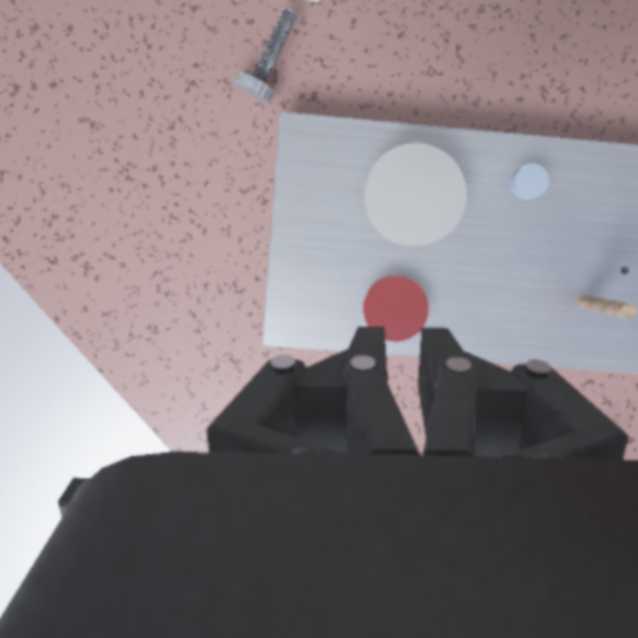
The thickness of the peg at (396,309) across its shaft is 31 mm.
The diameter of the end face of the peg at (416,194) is 46 mm.
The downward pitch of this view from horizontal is 83 degrees.
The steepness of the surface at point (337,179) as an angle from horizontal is 0 degrees.
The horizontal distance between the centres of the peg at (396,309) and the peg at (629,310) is 92 mm.
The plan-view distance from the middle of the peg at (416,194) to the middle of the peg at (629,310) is 97 mm.
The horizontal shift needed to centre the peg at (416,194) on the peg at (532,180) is 55 mm.
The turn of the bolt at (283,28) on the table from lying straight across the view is 64 degrees.
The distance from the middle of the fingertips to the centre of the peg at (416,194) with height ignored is 54 mm.
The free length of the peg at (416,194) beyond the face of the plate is 13 mm.
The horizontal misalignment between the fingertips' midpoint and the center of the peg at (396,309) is 13 mm.
